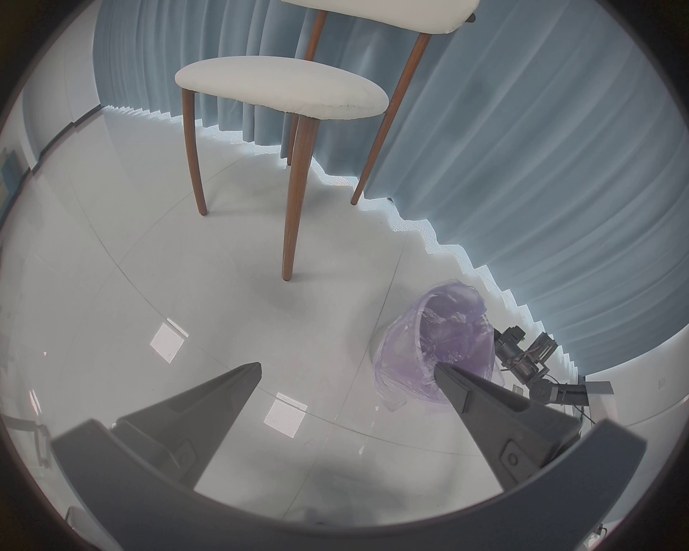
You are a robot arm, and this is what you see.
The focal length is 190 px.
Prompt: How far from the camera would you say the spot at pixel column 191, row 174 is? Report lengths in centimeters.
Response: About 34.8 centimeters.

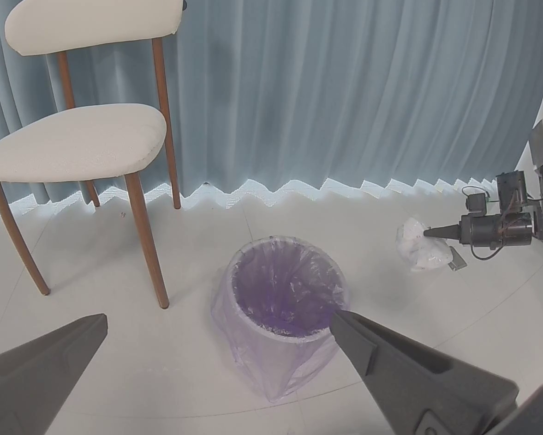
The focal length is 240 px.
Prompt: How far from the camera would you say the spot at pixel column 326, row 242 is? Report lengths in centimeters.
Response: About 89.6 centimeters.

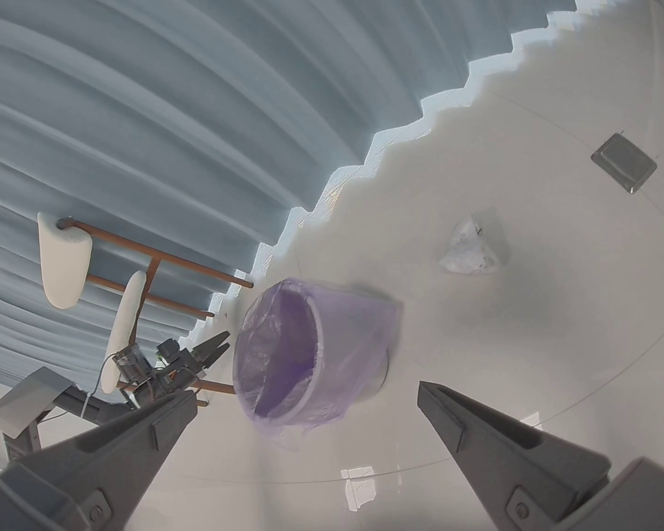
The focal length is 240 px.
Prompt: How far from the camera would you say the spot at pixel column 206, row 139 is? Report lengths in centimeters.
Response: About 52.8 centimeters.

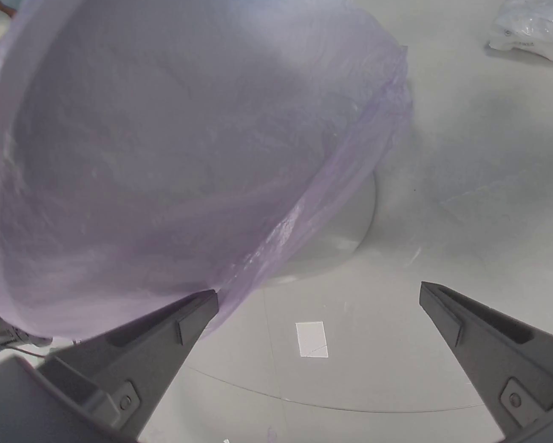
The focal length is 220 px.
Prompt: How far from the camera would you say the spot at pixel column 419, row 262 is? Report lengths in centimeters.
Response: About 17.1 centimeters.

